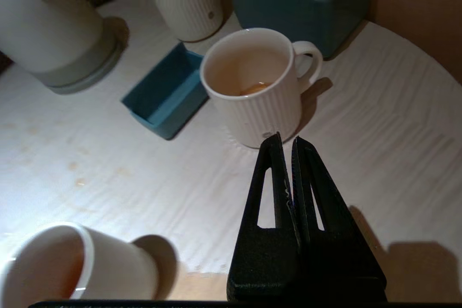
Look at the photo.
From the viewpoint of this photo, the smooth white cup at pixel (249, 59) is 307 mm away.
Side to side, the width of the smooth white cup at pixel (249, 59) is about 109 mm.
